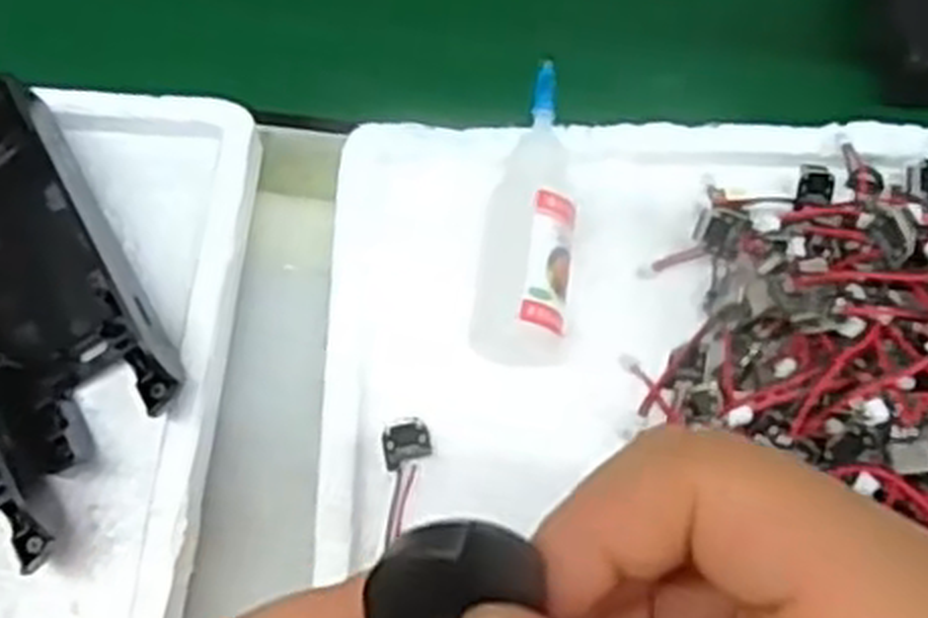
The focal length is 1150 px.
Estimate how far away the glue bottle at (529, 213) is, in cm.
32.0
